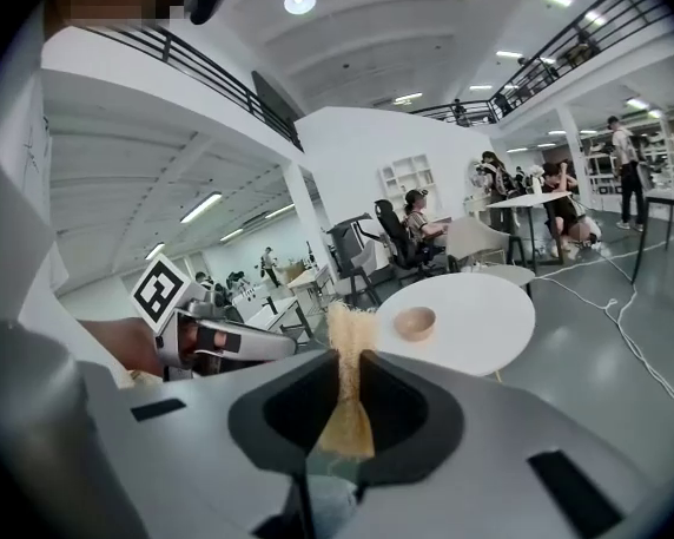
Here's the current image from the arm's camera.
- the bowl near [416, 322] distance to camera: 0.471 m
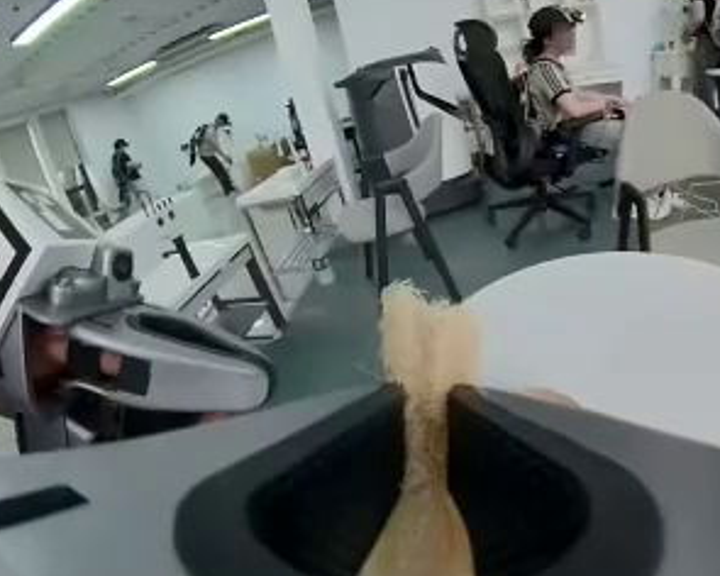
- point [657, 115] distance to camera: 0.739 m
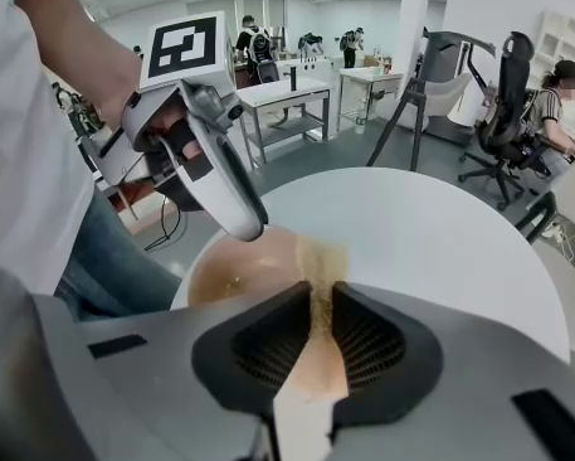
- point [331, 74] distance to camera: 3.428 m
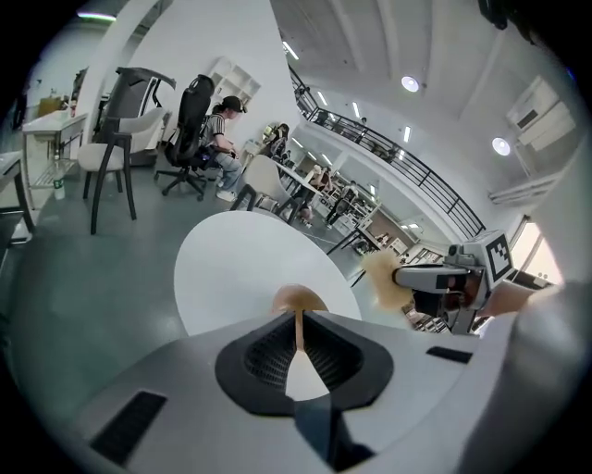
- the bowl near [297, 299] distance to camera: 0.239 m
